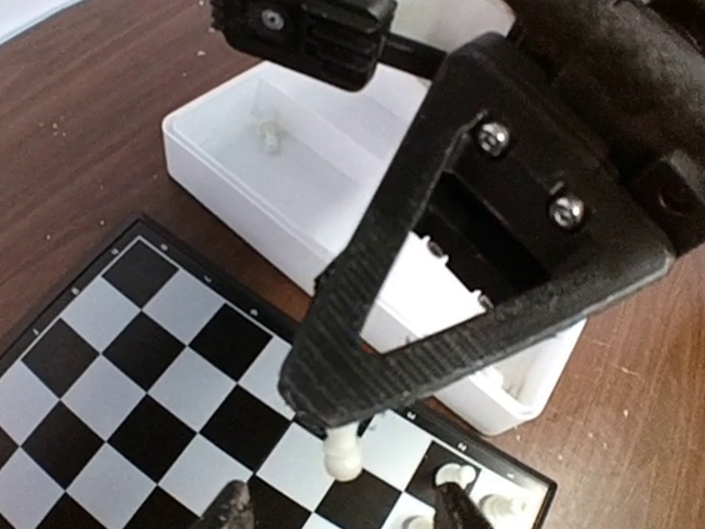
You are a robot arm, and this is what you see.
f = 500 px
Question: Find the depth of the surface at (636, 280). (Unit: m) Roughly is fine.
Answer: about 0.09 metres

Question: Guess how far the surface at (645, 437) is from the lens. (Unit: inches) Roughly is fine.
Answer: about 11 inches

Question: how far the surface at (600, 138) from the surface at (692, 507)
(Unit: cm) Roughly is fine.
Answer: about 31 centimetres

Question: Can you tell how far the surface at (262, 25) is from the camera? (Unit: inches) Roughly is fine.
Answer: about 5 inches

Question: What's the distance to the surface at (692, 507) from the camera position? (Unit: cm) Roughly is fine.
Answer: about 26 centimetres

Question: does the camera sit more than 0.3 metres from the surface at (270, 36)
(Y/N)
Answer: N

